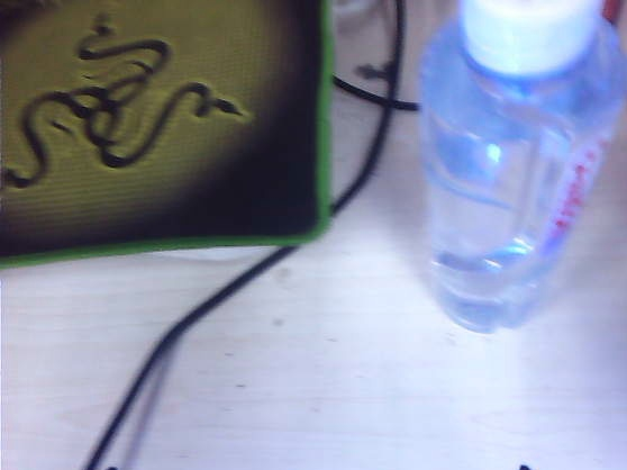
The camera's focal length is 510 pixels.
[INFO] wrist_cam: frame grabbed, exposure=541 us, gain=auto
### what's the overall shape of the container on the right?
roughly cylindrical

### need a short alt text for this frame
Mouse pad, cable and water bottle on desk

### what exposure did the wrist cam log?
541 us

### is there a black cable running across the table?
Yes, a black cable runs across it.

### how far to strafe and how far to raise or lower to aim at the white cap at (x=528, y=27)
43 mm to the right, then 68 mm up

